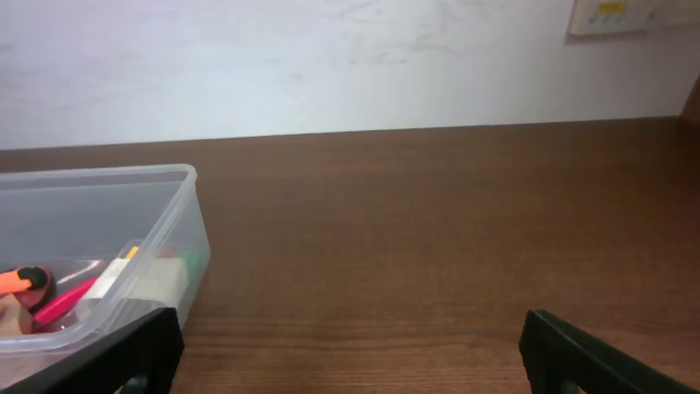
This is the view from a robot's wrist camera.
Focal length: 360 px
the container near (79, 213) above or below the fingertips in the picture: Above.
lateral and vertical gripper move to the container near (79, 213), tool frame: 0.267 metres left, then 0.090 metres down.
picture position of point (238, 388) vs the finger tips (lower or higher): Lower.
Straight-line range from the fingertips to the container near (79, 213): 0.367 metres.
